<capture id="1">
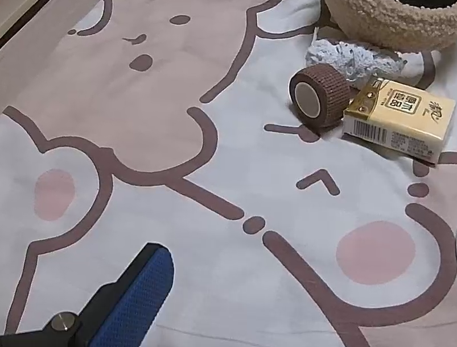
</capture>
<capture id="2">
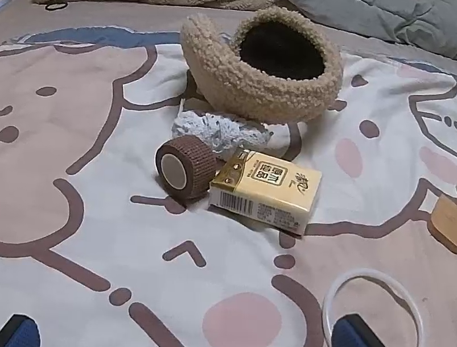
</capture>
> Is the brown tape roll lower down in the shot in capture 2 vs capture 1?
yes
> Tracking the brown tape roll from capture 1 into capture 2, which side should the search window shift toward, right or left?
left
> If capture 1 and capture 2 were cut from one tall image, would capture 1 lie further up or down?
down
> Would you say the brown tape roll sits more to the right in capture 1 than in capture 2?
yes
